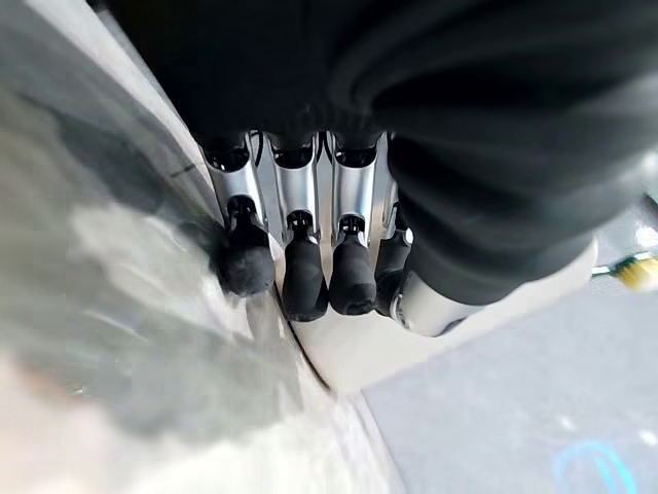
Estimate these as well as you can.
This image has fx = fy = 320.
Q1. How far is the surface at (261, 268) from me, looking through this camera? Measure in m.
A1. It's about 0.119 meters away.

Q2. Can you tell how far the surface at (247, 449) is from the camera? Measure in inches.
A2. Around 3.4 inches.

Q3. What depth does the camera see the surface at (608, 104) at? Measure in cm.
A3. Close to 3.8 centimeters.

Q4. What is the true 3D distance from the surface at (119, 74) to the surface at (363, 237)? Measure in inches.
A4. The distance is about 4.5 inches.

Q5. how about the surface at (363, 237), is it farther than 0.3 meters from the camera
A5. no

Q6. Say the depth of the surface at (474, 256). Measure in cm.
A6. It's 7.2 centimeters away.

